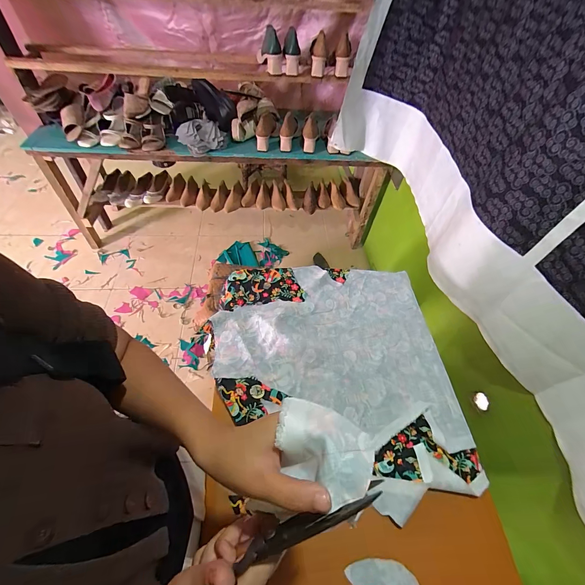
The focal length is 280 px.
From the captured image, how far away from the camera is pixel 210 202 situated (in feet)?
5.164

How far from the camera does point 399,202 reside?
138.6 cm

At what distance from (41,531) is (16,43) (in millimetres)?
1693

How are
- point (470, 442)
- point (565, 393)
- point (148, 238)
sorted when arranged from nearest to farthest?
1. point (470, 442)
2. point (565, 393)
3. point (148, 238)

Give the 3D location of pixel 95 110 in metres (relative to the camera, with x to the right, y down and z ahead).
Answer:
(-0.799, -0.741, 1.152)

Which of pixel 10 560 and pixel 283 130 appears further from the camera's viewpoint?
pixel 283 130

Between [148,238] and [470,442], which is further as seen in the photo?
[148,238]

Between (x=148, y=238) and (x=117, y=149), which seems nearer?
(x=117, y=149)

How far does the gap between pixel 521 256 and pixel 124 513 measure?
0.803 m

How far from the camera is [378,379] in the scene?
57.6cm

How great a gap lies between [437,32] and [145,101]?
1.110 meters

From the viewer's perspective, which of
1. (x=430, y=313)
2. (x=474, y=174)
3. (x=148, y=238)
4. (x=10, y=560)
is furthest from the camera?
(x=148, y=238)

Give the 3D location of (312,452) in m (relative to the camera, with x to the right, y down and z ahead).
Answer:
(0.015, 0.121, 0.214)

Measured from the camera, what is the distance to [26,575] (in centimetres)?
15.7

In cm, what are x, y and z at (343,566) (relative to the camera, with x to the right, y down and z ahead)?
(7.8, 41.5, 42.8)

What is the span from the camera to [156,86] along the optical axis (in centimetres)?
121.7

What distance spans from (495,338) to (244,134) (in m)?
1.193

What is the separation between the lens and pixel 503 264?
0.671 m

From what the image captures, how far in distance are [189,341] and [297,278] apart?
84.3 centimetres

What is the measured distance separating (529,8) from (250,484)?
1.025m

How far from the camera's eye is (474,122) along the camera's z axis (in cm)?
79.0

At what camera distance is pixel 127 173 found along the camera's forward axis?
5.045 ft

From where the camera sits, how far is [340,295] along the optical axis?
70.0 centimetres
